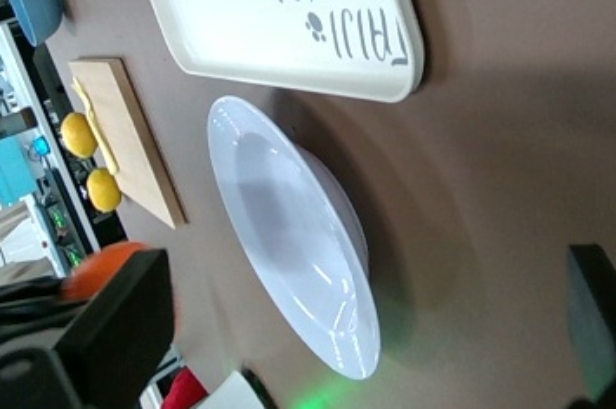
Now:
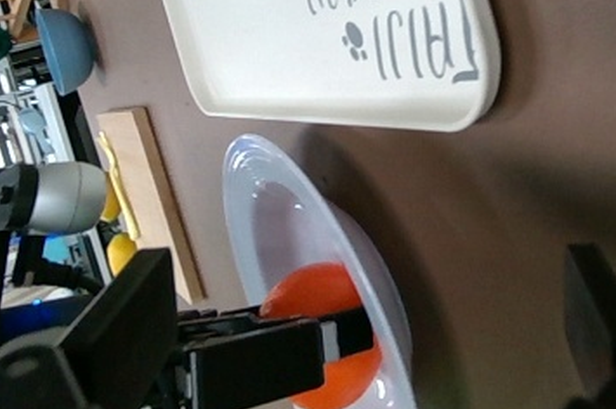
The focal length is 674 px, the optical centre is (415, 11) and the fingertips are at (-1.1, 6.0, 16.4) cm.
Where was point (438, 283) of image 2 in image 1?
[386, 207]
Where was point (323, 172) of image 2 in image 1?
[292, 123]
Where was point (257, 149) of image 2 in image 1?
[239, 108]
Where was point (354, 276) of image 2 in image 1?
[323, 206]
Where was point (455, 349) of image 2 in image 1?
[400, 252]
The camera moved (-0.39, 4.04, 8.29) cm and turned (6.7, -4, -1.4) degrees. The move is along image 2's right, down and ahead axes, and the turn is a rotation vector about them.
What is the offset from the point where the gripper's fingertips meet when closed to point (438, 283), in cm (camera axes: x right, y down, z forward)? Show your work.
In image 1: (386, 207)
Lens distortion: small
With the camera's turn undone = (386, 207) rotated by (-6.7, 4, 1.4) degrees = (427, 295)
Disparity in y = 295 - 283 = 12 px
Pixels from centre = 295 - 11 = 284 px
Depth = (focal length * move down - pixels from centre * move ahead) / disparity = (674 * 4.04 - 284 * 8.29) / 12 = (2722.96 - 2354.36) / 12 = 368.6 / 12 = 30.7 cm
Right of the camera = (x - centre x) * depth / focal length = (438 - 415) * 30.7 / 674 = 1.0 cm
Down from the camera = (y - centre y) * depth / focal length = (283 - 11) * 30.7 / 674 = 12.4 cm
From the fingertips = (right, down, depth) - fingertips = (1.0, 12.4, 30.7) - (-1.1, 6.0, 16.4) = (2.1, 6.4, 14.3) cm
Between the fingers? no
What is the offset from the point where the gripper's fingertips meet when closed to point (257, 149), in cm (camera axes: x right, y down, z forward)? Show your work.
In image 1: (239, 108)
Lens distortion: small
With the camera's turn undone = (239, 108) rotated by (-6.7, 4, 1.4) degrees = (282, 184)
Disparity in y = 184 - 149 = 35 px
Pixels from centre = 184 - 11 = 173 px
Depth = (focal length * move down - pixels from centre * move ahead) / disparity = (674 * 4.04 - 173 * 8.29) / 35 = (2722.96 - 1434.17) / 35 = 1288.79 / 35 = 36.8 cm
Right of the camera = (x - centre x) * depth / focal length = (257 - 415) * 36.8 / 674 = -8.6 cm
Down from the camera = (y - centre y) * depth / focal length = (149 - 11) * 36.8 / 674 = 7.5 cm
From the fingertips = (right, down, depth) - fingertips = (-8.6, 7.5, 36.8) - (-1.1, 6.0, 16.4) = (-7.5, 1.5, 20.4) cm
Between the fingers? no
